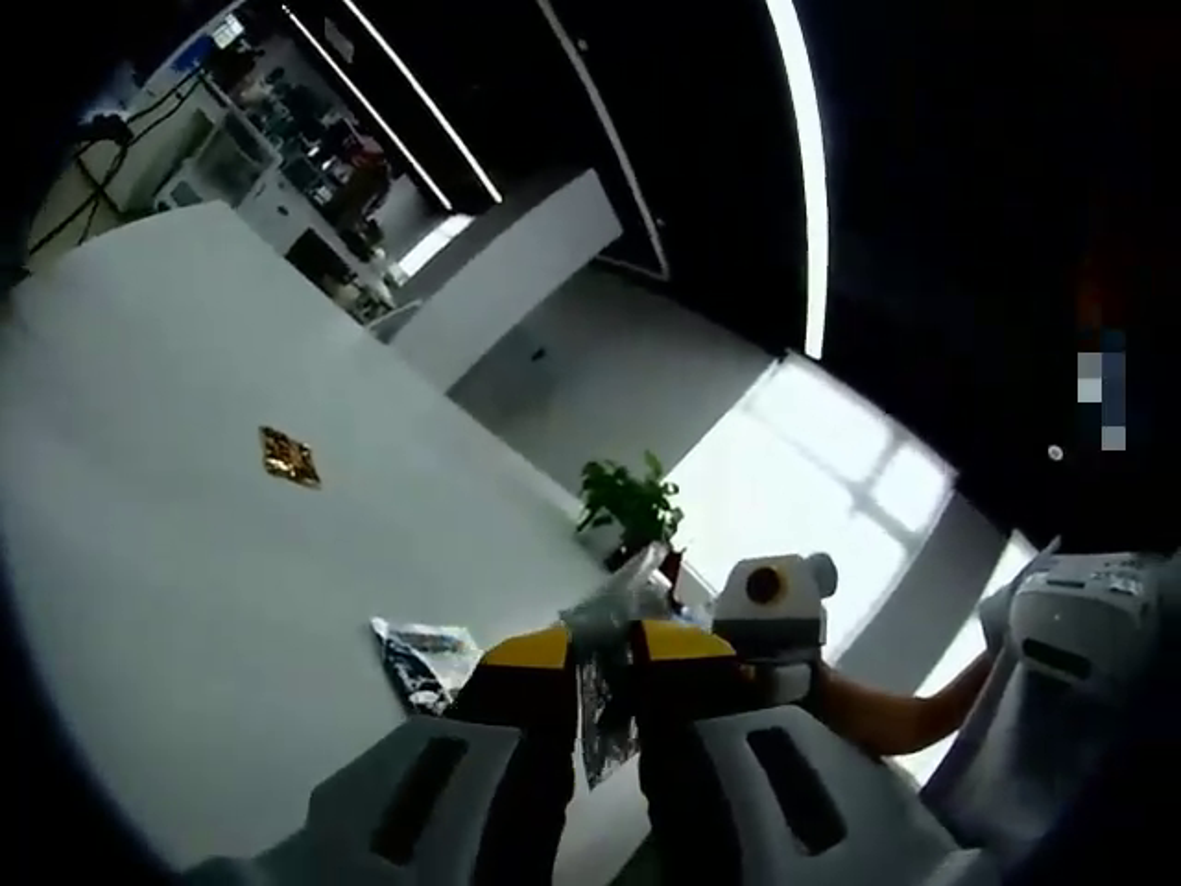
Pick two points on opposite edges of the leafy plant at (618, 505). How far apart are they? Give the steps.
Real span ≈ 27.2 cm
Opposite edges: (583, 511), (670, 497)
Span in pixels = √((670 − 583)² + (511 − 497)²) = 88 px
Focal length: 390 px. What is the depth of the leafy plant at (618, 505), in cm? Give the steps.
Distance from the camera = focal length × real span ÷ span in pixels = 390 × 27.2 ÷ 88 = 120.5 cm
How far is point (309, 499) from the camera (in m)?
0.267
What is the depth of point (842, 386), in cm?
260.9
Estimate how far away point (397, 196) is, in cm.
440.9
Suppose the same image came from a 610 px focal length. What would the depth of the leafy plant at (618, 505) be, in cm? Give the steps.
Distance from the camera = focal length × real span ÷ span in pixels = 610 × 27.2 ÷ 88 = 188.5 cm
